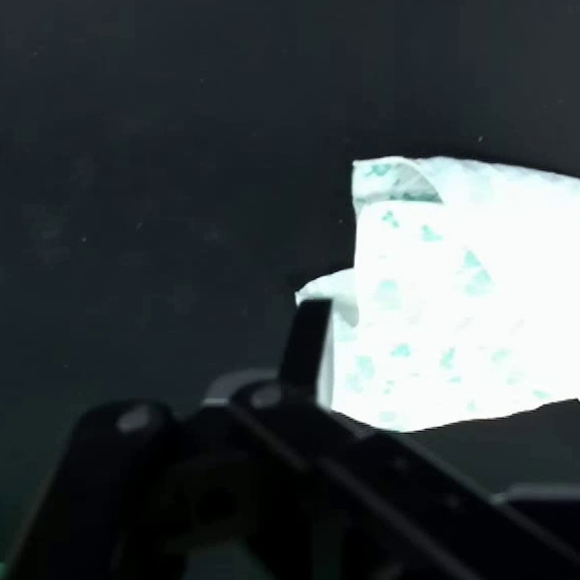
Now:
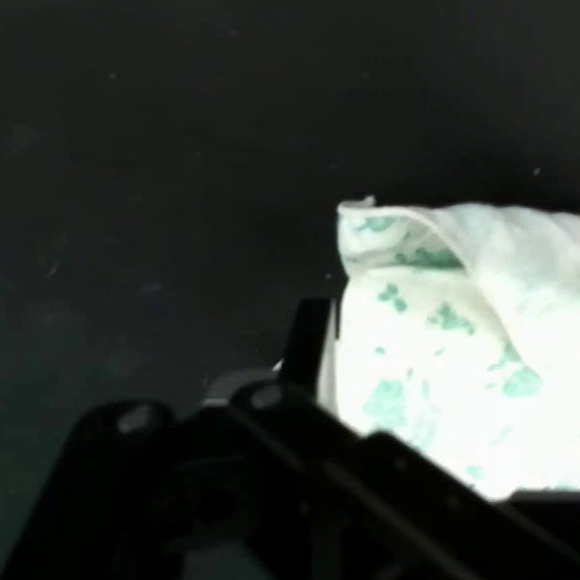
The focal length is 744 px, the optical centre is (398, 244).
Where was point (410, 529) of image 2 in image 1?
on the gripper
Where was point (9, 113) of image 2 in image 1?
[125, 106]
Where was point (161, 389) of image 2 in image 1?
[205, 329]
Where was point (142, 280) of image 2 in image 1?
[205, 230]
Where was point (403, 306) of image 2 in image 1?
[397, 225]
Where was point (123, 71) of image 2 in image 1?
[209, 76]
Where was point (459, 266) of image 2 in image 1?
[438, 199]
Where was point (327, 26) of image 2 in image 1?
[346, 44]
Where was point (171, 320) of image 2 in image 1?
[223, 262]
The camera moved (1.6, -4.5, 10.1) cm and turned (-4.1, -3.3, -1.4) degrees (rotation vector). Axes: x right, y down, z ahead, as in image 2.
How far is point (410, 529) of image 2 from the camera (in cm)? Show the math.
Match in image 1: it moves with the camera, so can't triangulate
Estimated depth: about 8.1 cm
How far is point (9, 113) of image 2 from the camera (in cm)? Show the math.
Match in image 1: (125, 106)
Lens distortion: small
With the camera's turn undone = (125, 106) rotated by (4.1, 3.3, 1.4) degrees = (173, 47)
Parallax in x = 173 - 9 = 164 px
Pixels from centre = 173 - 398 = -225 px
Depth = (focal length * move right - pixels from centre * move ahead) / parallax = (744 * 1.6 - (-225) * 10.1) / 164 = (1190.4 - (-2272.5)) / 164 = 3462.9 / 164 = 21.1 cm
